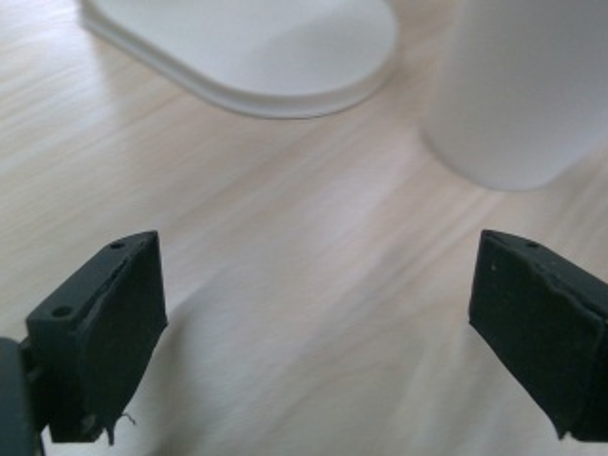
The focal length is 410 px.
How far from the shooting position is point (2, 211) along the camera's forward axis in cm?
12.7

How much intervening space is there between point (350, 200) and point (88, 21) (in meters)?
0.147

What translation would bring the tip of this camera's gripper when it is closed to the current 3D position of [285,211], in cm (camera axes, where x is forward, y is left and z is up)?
(2.4, 0.8, 1.3)

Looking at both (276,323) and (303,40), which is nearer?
(276,323)

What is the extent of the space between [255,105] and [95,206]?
0.070 meters

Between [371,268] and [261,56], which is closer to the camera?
[371,268]

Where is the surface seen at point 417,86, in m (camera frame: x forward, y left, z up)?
(0.181, -0.048, 0.061)

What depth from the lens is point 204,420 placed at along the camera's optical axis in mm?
102

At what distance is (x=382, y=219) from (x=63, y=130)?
0.401 feet

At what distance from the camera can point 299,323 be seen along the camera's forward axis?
0.117 m

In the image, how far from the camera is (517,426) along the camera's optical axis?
4.30 inches

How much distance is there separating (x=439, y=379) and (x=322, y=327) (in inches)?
1.35

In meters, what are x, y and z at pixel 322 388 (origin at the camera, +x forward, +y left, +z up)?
(0.109, -0.005, -0.042)

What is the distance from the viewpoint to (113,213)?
0.429 ft

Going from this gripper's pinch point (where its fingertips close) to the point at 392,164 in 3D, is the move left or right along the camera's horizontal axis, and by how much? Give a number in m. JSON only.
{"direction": "right", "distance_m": 0.030}

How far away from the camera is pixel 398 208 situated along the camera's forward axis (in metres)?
0.143

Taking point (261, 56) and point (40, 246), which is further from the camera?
point (261, 56)

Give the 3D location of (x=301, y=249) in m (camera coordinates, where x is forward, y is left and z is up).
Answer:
(0.131, 0.001, -0.007)

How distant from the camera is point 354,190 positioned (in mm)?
145

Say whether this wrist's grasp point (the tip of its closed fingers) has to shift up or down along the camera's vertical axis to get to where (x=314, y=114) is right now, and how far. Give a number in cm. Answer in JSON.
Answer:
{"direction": "up", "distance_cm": 5.2}

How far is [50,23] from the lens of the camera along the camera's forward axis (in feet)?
0.604

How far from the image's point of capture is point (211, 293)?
4.75 inches

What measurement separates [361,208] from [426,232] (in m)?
0.022

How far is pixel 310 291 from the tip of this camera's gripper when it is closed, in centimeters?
1.5

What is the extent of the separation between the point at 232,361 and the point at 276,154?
75 millimetres
